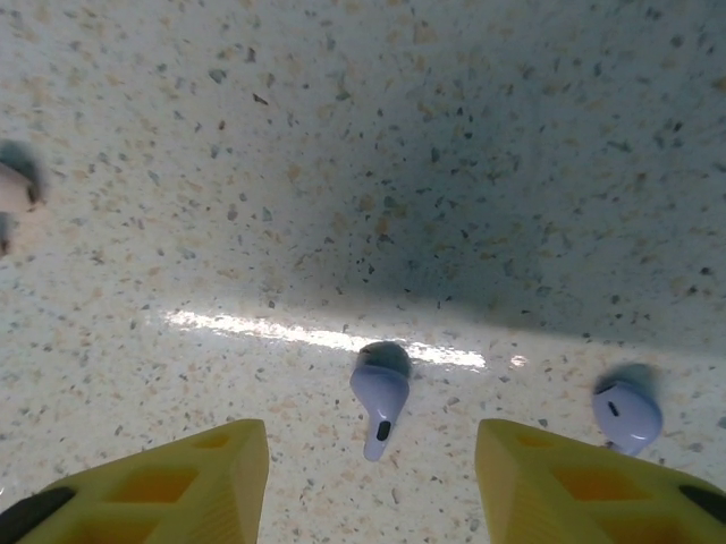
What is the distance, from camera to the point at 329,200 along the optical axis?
4.50 inches

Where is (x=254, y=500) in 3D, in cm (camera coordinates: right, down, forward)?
(-2.1, 4.3, 8.5)

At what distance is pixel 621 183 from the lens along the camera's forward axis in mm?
103

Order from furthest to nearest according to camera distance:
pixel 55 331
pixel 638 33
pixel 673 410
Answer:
pixel 55 331 > pixel 673 410 > pixel 638 33

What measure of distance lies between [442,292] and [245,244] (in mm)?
55

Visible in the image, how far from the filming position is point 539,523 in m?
0.06

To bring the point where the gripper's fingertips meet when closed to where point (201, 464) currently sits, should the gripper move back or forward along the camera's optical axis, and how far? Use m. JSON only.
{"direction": "back", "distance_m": 0.022}

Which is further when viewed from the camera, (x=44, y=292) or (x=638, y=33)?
(x=44, y=292)

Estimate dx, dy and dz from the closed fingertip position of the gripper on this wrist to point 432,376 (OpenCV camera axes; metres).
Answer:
(0.018, -0.006, 0.033)

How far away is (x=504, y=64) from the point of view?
9.9 centimetres

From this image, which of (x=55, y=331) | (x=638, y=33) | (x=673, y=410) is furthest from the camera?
(x=55, y=331)

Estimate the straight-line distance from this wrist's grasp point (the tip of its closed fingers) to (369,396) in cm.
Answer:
2.6

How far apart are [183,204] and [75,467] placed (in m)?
0.11

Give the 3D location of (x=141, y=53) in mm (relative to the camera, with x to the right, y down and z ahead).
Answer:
(-56, -56, 110)

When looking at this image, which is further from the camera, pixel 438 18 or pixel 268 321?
pixel 268 321

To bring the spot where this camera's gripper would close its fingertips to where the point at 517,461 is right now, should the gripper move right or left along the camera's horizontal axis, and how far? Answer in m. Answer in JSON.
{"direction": "right", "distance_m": 0.023}

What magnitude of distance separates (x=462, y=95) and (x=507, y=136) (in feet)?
0.05

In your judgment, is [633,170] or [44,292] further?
[44,292]

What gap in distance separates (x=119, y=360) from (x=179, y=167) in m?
0.07

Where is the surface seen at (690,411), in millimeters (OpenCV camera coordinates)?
(87, 36, 118)

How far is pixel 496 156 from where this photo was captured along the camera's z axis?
0.10 metres

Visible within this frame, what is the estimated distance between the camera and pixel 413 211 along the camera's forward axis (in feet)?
0.37

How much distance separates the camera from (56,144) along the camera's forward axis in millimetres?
121

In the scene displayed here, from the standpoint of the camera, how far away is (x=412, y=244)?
115 mm

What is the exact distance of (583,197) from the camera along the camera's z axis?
0.10m

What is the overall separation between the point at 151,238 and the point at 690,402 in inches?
6.05

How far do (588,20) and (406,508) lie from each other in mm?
142
